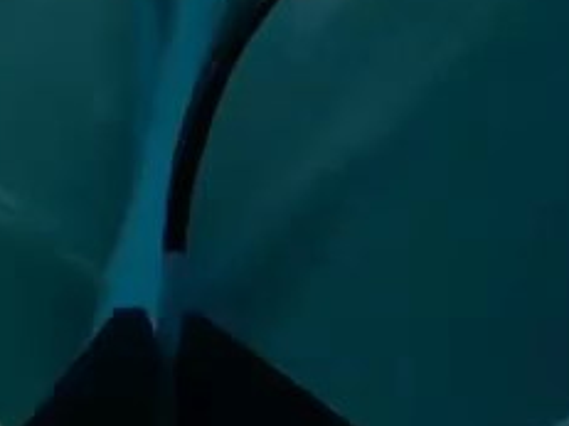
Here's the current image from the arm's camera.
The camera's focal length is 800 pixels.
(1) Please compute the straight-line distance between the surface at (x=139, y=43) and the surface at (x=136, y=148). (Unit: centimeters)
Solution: about 2.5 cm
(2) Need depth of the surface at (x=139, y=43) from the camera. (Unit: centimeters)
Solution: about 16.4 cm
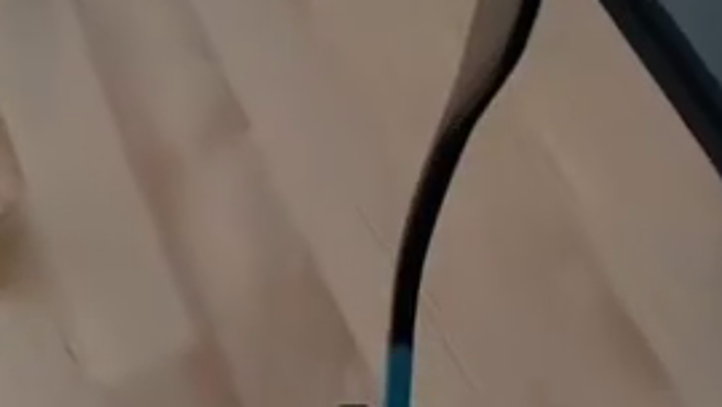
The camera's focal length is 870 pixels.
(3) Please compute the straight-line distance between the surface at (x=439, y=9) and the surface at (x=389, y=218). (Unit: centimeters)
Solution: about 9.6 cm
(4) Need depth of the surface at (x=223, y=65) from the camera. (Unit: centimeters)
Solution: about 36.5 cm
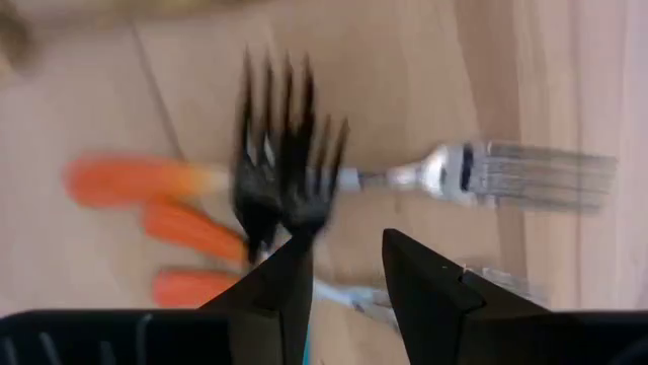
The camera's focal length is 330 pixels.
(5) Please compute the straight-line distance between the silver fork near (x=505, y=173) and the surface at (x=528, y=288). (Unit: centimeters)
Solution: about 6.4 cm
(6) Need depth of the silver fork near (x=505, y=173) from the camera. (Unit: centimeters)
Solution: about 14.4 cm
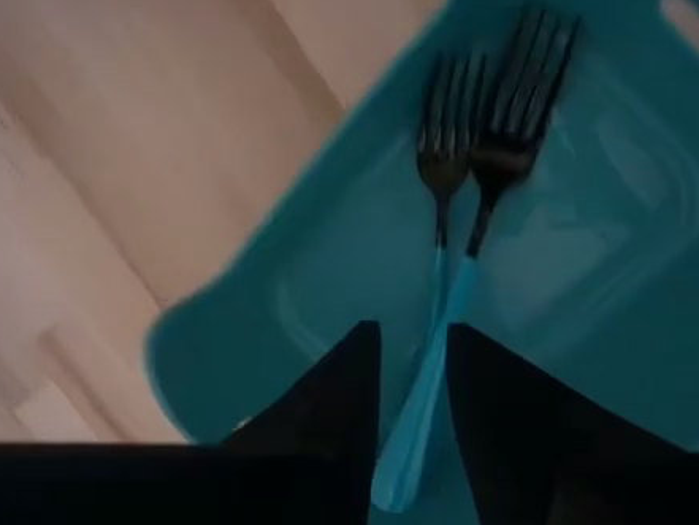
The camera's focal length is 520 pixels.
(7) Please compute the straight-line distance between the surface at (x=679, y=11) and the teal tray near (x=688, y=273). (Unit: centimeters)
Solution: about 9.9 cm
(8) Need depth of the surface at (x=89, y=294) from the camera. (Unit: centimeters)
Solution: about 28.1 cm
